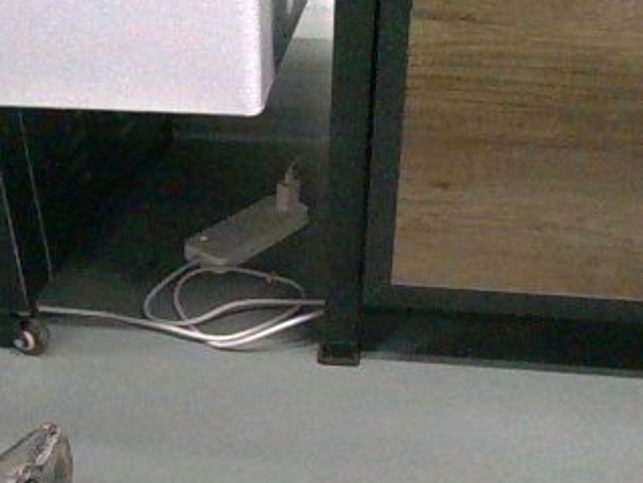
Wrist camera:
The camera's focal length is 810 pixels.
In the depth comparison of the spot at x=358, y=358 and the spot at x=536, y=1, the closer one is the spot at x=536, y=1.
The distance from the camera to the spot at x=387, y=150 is 83.0 cm.
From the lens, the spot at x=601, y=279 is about 89.5 cm away.
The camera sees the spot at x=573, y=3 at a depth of 75.2 cm.
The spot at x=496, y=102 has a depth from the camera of 80.3 cm.
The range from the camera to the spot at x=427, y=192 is 85.8 cm.
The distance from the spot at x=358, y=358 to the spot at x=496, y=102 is 34.4 cm.
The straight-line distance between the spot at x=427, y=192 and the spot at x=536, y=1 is 21.7 cm.
